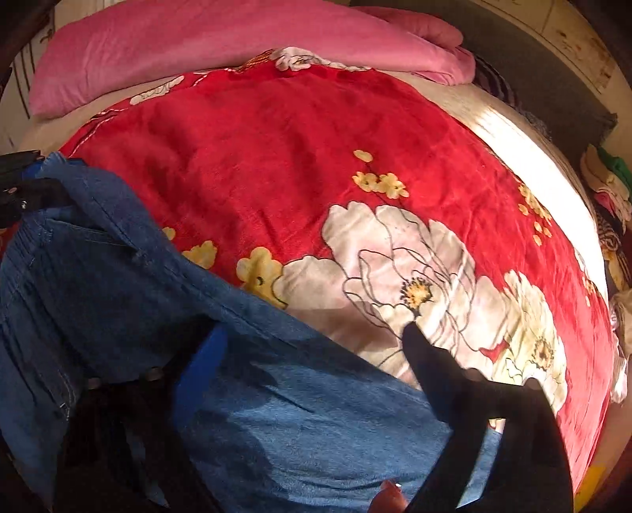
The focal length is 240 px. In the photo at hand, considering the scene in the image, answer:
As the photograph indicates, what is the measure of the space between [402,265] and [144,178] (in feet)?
0.683

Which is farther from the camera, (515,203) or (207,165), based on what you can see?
(515,203)

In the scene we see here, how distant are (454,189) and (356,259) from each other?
0.152m

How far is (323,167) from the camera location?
17.6 cm

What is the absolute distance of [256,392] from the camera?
0.312ft

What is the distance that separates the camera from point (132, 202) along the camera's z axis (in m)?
0.118

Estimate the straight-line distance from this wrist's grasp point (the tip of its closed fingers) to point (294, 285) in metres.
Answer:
0.025

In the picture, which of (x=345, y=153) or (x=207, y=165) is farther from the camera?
(x=345, y=153)

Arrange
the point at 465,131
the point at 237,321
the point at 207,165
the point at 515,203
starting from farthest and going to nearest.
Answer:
the point at 465,131, the point at 515,203, the point at 207,165, the point at 237,321

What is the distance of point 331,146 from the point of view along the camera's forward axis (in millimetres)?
194

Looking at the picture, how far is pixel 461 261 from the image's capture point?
0.514ft

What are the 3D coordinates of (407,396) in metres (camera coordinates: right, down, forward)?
(0.046, 0.067, 0.099)

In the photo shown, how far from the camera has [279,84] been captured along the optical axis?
10.07 inches

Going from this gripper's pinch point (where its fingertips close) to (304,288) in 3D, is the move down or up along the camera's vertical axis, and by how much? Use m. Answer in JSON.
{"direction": "up", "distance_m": 0.021}

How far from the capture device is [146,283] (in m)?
0.104

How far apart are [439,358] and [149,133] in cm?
28.4

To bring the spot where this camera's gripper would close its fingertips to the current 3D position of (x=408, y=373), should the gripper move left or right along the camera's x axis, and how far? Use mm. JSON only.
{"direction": "right", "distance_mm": 51}

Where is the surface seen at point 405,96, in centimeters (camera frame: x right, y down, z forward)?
(13.4, -23.9, 27.7)

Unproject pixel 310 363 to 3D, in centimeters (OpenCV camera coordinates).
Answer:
(-0.2, 4.7, 10.2)

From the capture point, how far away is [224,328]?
0.099m

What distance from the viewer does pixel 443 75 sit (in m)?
0.505

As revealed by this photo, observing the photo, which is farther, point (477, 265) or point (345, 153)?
point (345, 153)

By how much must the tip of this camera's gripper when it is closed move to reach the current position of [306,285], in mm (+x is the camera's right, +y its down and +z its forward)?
(-5, -22, 2)

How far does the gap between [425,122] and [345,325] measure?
283mm

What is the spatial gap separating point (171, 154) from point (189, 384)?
0.587 ft

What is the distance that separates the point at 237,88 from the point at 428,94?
413 millimetres

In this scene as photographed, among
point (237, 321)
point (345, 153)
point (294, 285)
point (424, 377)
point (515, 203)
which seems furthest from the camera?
point (515, 203)
